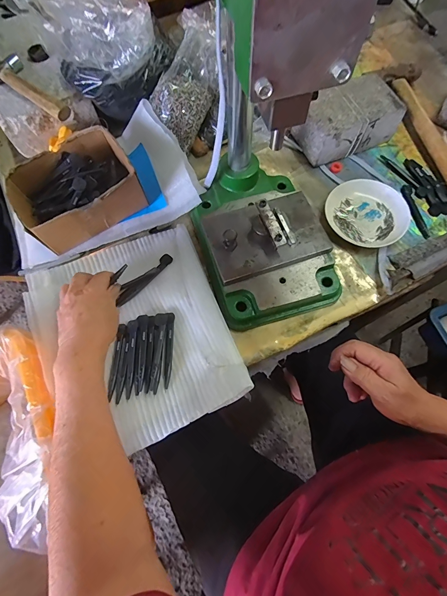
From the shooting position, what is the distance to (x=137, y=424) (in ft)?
1.19

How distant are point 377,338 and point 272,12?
92.9cm

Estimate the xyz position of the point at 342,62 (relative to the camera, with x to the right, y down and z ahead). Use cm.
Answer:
(8.0, -15.9, 20.8)

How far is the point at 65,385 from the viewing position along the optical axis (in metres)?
0.29

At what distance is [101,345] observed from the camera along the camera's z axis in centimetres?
31.9

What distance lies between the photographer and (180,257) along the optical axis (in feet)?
1.46

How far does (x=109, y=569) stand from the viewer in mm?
209

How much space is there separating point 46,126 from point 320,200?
446mm

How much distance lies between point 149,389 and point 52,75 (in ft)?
1.65

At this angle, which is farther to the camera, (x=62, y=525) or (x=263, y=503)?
(x=263, y=503)

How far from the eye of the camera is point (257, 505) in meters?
0.41

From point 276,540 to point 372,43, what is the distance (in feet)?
2.84

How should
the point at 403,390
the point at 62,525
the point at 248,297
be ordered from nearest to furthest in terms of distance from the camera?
the point at 62,525, the point at 403,390, the point at 248,297

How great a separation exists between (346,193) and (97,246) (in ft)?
1.26

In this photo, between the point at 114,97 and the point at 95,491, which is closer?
the point at 95,491

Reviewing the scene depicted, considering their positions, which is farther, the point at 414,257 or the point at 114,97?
the point at 114,97

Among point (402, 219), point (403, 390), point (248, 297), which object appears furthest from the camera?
point (402, 219)

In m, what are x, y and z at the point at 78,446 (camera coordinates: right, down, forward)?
(-0.122, 0.124, 0.259)

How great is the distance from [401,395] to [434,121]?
504 mm

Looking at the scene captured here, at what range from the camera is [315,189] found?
0.50 meters

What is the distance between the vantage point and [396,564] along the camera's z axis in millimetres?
209

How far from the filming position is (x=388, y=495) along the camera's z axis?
0.26 meters

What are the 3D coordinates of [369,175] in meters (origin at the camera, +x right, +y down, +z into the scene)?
(0.235, -0.199, 0.500)
